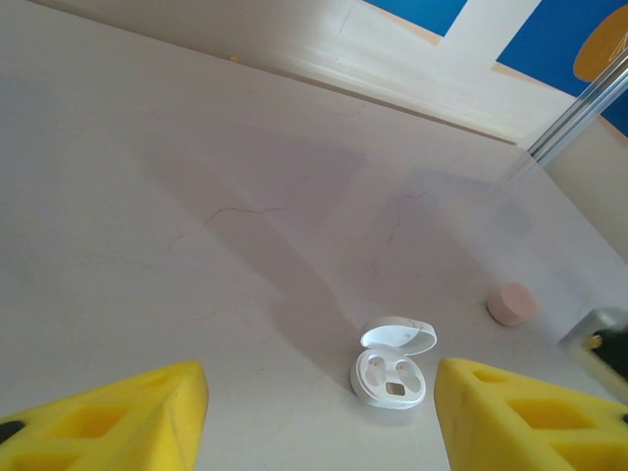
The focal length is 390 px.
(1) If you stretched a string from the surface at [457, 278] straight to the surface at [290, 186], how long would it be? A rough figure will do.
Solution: 209 millimetres.
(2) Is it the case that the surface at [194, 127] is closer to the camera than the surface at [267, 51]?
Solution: Yep.
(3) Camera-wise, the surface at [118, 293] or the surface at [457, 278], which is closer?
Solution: The surface at [118, 293].
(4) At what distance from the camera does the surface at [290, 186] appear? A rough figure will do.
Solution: 409 millimetres.
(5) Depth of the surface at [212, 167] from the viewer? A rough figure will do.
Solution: 377 millimetres.
